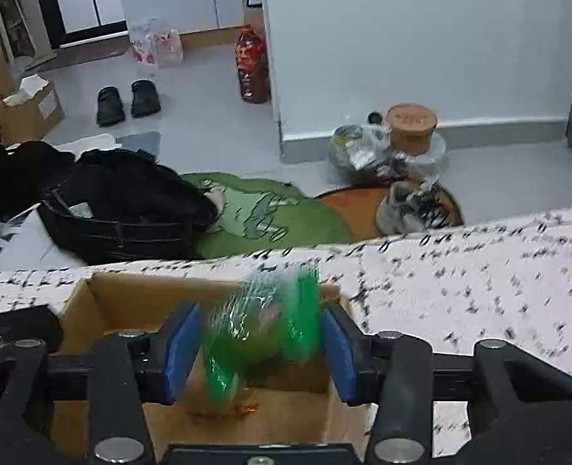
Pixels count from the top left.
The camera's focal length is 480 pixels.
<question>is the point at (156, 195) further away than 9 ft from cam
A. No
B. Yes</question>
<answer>A</answer>
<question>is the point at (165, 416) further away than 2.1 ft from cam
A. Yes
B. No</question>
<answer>B</answer>
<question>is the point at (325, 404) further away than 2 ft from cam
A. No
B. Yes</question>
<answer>A</answer>
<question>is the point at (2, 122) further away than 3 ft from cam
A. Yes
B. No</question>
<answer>A</answer>
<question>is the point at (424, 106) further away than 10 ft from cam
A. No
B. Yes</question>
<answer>A</answer>
